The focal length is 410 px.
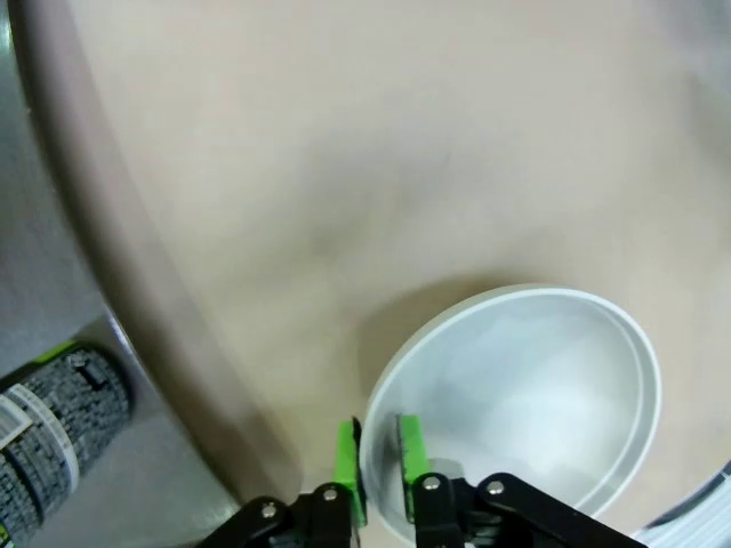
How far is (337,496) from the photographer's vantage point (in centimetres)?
9.6

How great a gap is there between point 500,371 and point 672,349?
12.7cm

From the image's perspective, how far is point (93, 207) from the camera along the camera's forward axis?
139 mm

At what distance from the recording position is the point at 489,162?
15.0 centimetres

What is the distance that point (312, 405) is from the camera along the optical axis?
6.52 inches

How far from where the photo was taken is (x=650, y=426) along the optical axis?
0.441ft

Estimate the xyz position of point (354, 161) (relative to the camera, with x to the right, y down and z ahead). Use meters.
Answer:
(-0.001, -0.044, 0.144)

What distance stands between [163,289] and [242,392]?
0.171ft

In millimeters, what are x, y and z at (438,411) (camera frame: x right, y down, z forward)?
(32, 50, 154)

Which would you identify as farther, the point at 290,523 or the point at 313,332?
the point at 313,332

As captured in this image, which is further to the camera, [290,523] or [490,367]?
[490,367]

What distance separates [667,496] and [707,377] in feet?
0.32

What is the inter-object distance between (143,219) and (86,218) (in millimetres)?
28

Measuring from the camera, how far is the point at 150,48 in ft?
0.41

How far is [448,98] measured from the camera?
0.14 m

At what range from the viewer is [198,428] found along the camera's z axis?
0.16 m

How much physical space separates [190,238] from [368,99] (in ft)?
0.27

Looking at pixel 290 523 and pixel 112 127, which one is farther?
pixel 112 127

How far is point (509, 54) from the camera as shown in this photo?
140 millimetres

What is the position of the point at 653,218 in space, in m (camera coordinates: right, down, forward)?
(0.145, -0.031, 0.164)

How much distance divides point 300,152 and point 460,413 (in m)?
0.12
